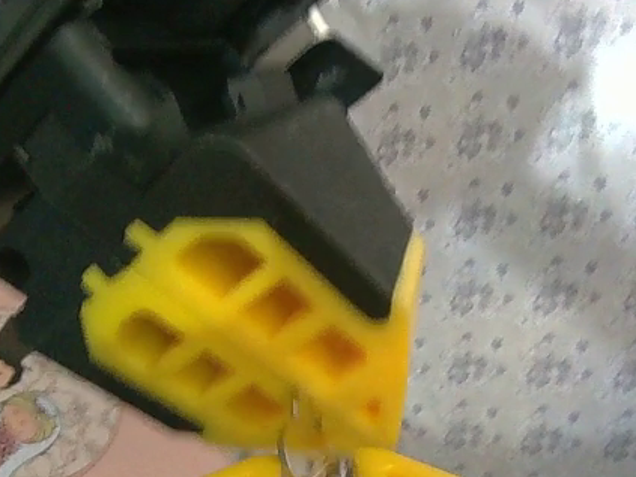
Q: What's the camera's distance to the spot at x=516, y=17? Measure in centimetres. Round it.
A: 57 centimetres from the camera.
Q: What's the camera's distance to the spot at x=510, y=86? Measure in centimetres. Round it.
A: 59 centimetres from the camera.
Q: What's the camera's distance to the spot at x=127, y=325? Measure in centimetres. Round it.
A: 9 centimetres from the camera.
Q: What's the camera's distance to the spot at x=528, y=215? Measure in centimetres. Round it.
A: 61 centimetres from the camera.
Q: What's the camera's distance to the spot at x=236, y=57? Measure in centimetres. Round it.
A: 11 centimetres from the camera.
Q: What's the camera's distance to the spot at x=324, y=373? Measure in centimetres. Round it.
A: 10 centimetres from the camera.
